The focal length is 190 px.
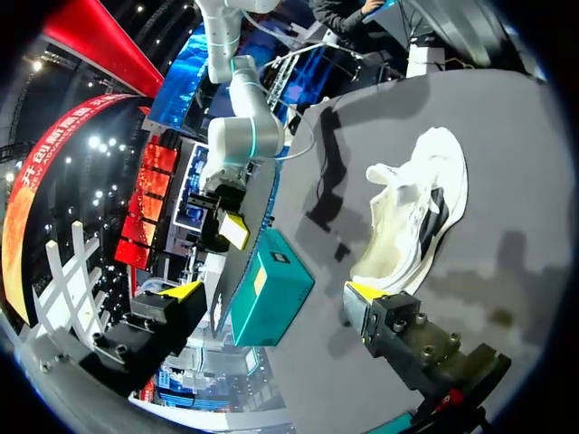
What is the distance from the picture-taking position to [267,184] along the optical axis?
17.6 cm

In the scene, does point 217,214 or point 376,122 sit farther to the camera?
point 376,122

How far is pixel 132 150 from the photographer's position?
4.411m

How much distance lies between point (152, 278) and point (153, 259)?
733 mm

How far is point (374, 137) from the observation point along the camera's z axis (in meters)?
0.420

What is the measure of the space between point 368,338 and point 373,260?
0.198 meters

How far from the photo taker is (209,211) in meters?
0.274

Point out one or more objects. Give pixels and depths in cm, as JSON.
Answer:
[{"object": "shoe", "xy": [416, 212], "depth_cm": 18.7}]

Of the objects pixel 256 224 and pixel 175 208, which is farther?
pixel 175 208

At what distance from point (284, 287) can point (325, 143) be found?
0.505 metres

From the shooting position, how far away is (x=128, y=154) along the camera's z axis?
4312mm

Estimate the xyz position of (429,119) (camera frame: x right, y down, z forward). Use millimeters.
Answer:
(300, -199, 271)

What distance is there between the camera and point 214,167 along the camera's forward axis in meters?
0.342

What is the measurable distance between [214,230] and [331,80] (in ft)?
9.889

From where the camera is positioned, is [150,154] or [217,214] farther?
[150,154]

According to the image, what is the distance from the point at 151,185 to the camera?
16.918 ft

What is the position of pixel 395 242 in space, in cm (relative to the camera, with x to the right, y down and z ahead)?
(15.3, 3.6, 22.8)

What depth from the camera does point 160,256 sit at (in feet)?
18.290
